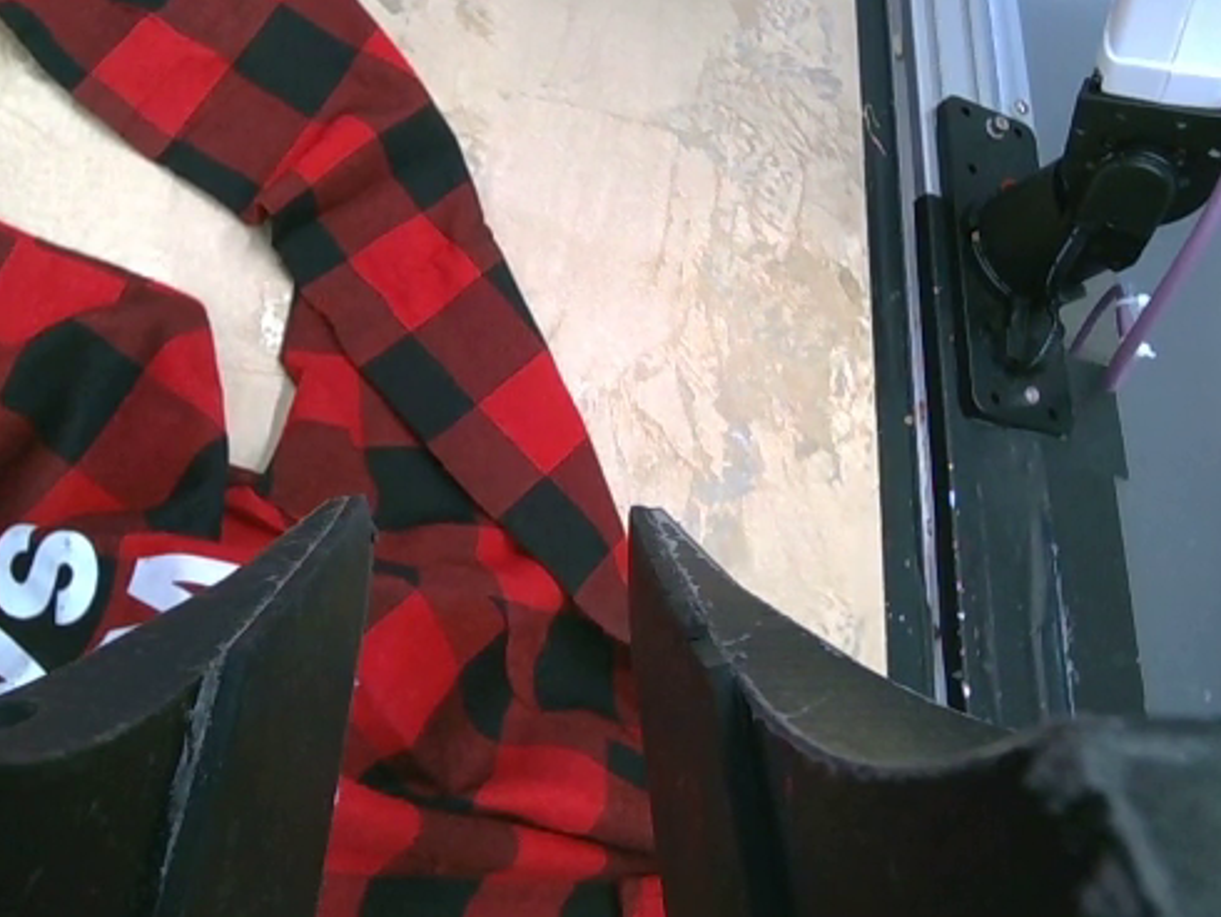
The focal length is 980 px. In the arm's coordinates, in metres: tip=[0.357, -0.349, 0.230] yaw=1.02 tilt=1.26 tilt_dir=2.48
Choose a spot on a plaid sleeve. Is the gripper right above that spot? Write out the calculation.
Plaid sleeve: at (492, 818)
Spot straight below the gripper: (302, 659)
Error right in the picture ≈ 0.052 m
Error up in the picture ≈ -0.049 m
Picture right, in the arm's axes = (cos(yaw), sin(yaw)) = (cos(1.02), sin(1.02)) = (0.523, 0.852)
Picture up, in the arm's axes = (-sin(yaw), cos(yaw)) = (-0.852, 0.523)
Move = error right × picture right + error up × picture up = 0.052 × (0.523, 0.852) + (-0.049) × (-0.852, 0.523) = (0.069, 0.019) m
Target = tip + move = (0.357, -0.349) + (0.069, 0.019) = (0.426, -0.330) m
Length of the move = √(0.069² + 0.019²) = 0.072 m
Lined up (within 0.02 m)? 0.072 ≥ 0.02, so no
